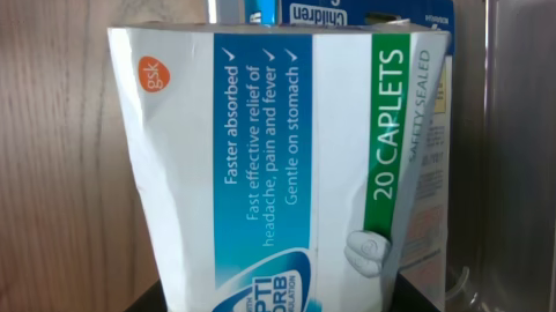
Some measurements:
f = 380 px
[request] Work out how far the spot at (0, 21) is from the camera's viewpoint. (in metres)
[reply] 0.237 m.
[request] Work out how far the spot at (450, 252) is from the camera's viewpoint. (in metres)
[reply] 0.221 m.
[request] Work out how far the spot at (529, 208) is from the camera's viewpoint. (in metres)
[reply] 0.211 m.
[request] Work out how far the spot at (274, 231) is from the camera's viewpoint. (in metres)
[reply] 0.064 m.
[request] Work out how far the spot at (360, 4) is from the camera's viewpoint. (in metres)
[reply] 0.147 m.
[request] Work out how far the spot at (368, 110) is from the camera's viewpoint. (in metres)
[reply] 0.061 m.
